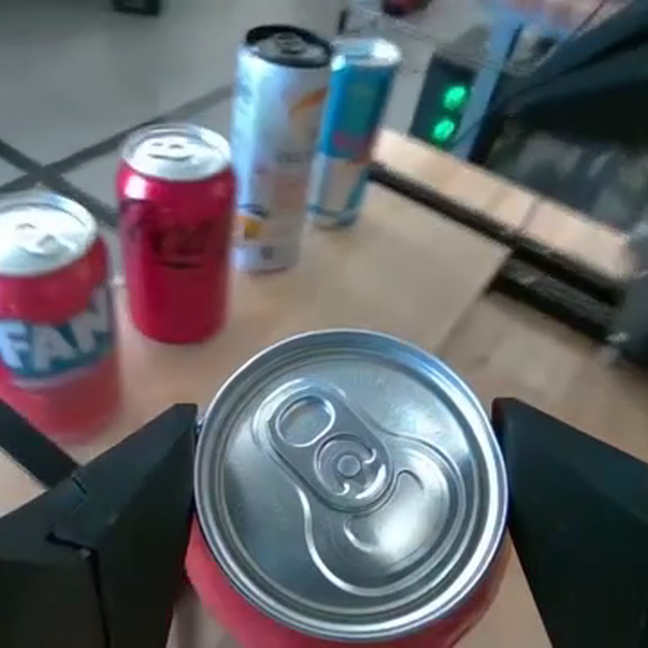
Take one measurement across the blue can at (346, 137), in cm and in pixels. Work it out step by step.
True size ≈ 14.0 cm
Opposite edges: (324, 227), (372, 37)
Apparent size = √((372 − 324)² + (227 − 37)²) = 196 px
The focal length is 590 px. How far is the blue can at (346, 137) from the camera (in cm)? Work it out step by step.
Depth = focal length × true size ÷ apparent size = 590 × 14.0 ÷ 196 = 42.1 cm
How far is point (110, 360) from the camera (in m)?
0.288
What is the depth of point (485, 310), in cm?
49.7
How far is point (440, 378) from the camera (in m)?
0.103
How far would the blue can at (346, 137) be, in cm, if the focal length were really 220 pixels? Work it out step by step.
Depth = focal length × true size ÷ apparent size = 220 × 14.0 ÷ 196 = 15.7 cm
